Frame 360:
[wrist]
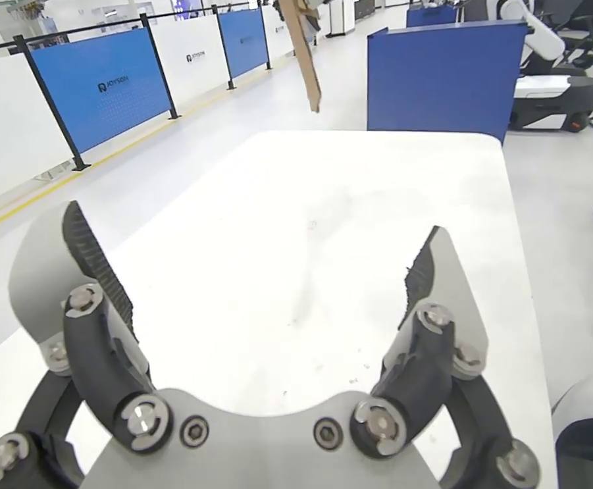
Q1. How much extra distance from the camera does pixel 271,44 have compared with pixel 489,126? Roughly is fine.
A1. about 379 centimeters

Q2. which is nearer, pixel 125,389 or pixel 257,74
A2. pixel 125,389

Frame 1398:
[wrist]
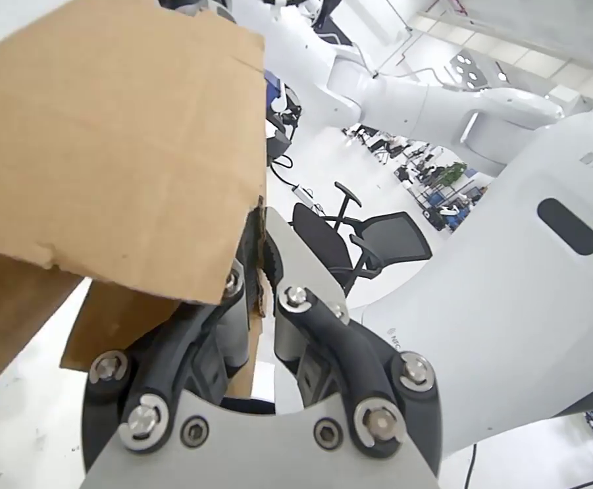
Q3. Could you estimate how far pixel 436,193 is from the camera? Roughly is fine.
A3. about 617 centimeters

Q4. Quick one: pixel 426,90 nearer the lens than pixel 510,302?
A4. no

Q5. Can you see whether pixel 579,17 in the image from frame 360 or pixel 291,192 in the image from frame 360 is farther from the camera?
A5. pixel 579,17 in the image from frame 360

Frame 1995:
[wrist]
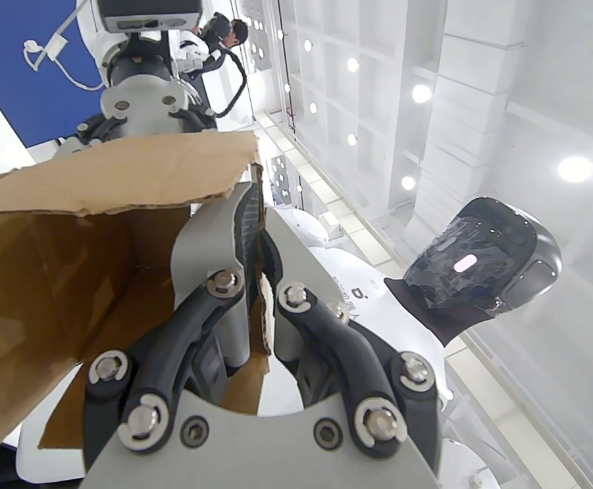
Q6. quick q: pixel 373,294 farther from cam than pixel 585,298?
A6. no

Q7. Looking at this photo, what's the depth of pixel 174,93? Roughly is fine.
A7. about 25 centimeters

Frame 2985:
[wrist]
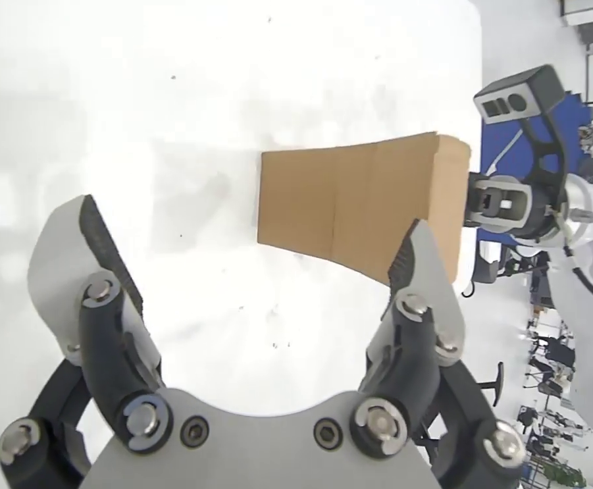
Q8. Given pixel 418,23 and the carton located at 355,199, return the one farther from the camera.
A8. pixel 418,23

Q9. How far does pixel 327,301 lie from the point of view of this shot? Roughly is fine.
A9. about 37 centimeters

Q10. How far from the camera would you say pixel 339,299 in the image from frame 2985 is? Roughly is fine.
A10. about 39 centimeters

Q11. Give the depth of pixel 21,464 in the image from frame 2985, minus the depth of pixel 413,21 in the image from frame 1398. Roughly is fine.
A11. -636 centimeters

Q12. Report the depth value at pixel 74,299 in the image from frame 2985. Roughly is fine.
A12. about 7 centimeters

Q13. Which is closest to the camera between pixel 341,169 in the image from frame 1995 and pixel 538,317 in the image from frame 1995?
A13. pixel 538,317 in the image from frame 1995

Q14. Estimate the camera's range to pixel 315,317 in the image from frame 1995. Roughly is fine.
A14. about 9 centimeters

